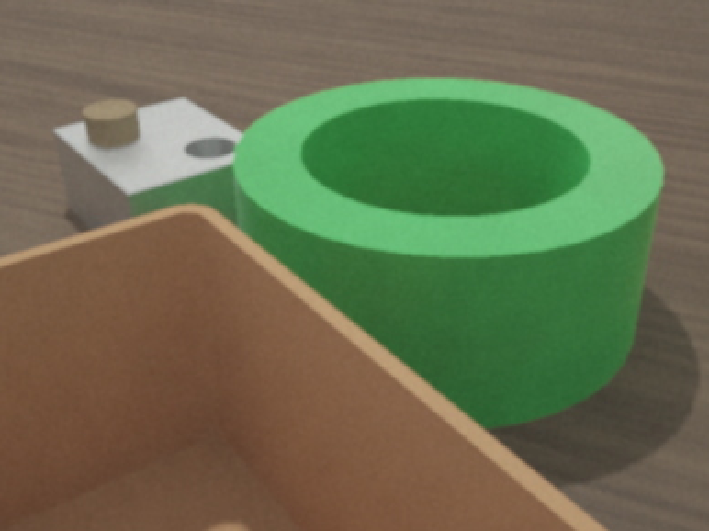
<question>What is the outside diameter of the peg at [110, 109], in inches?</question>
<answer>0.7 inches</answer>
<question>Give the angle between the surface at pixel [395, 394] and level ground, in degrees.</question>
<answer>89°</answer>
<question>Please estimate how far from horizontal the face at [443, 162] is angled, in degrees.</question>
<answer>90°</answer>
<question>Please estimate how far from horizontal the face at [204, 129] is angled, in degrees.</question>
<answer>1°</answer>
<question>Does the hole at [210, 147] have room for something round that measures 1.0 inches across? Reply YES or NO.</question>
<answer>NO</answer>
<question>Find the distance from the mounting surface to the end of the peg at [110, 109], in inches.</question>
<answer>0.4 inches</answer>
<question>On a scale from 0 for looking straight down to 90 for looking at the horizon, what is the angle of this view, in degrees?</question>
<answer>59°</answer>
